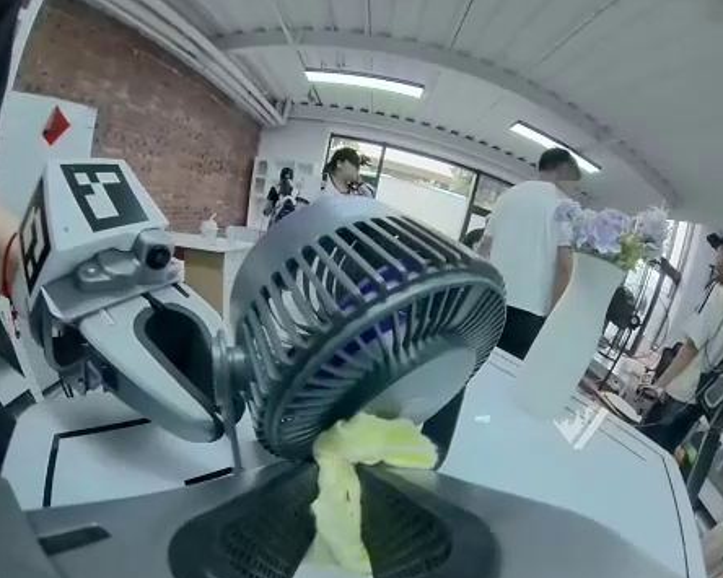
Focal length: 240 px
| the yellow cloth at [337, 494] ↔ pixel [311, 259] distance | 96 mm |
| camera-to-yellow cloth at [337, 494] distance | 78 mm |
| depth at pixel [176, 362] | 150 mm |
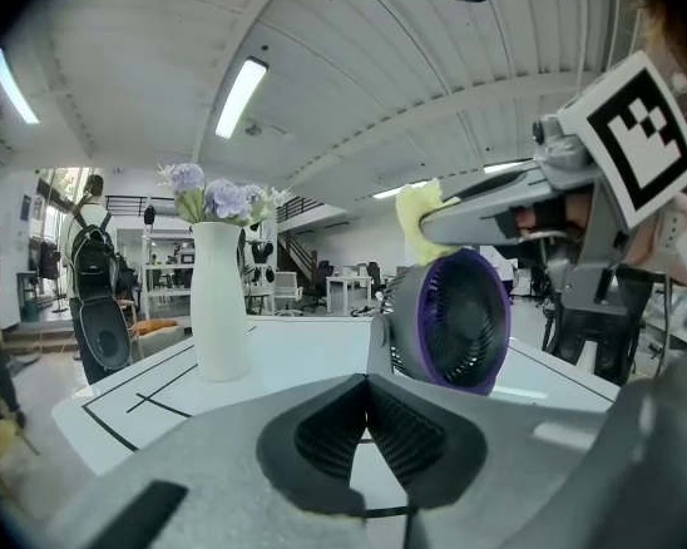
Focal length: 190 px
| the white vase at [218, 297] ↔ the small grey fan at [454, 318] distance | 313 mm |
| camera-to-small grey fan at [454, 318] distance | 171 mm |
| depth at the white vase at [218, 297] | 260 mm |
